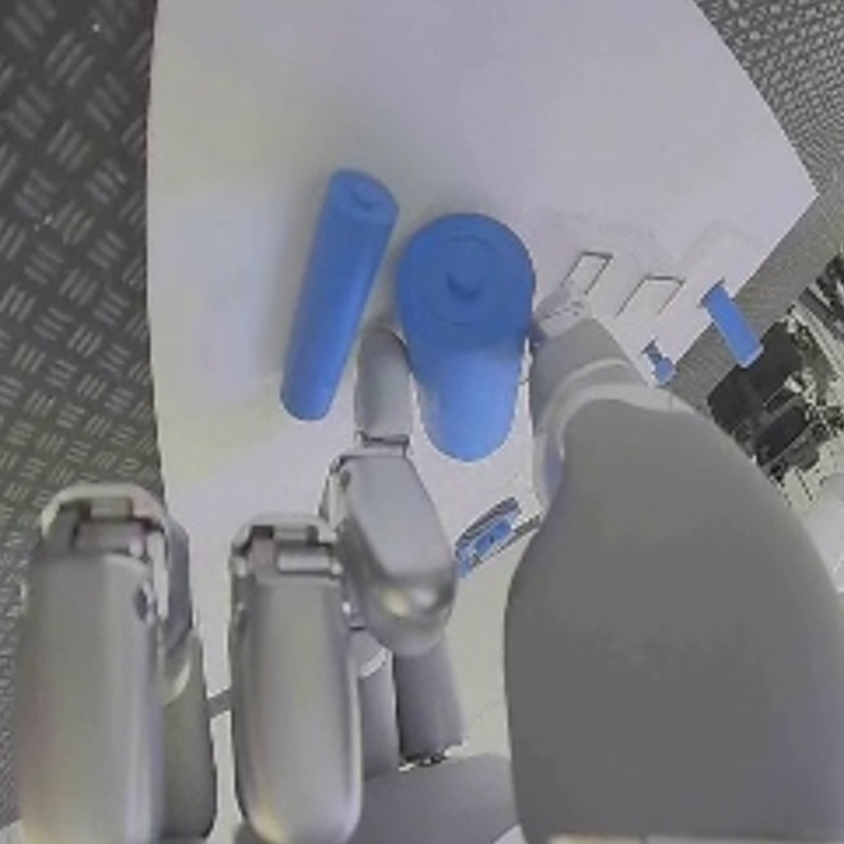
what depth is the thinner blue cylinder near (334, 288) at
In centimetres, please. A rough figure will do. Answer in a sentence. From the viewpoint of this photo, the thinner blue cylinder near (334, 288) is 10 centimetres away.
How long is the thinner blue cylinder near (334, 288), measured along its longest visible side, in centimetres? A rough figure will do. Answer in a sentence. The estimated length of the thinner blue cylinder near (334, 288) is 5 centimetres.
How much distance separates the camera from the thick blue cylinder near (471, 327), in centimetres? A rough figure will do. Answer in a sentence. The depth of the thick blue cylinder near (471, 327) is 11 centimetres.
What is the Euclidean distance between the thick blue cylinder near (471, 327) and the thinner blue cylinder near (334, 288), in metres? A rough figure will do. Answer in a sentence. The straight-line distance between the thick blue cylinder near (471, 327) and the thinner blue cylinder near (334, 288) is 0.03 metres.
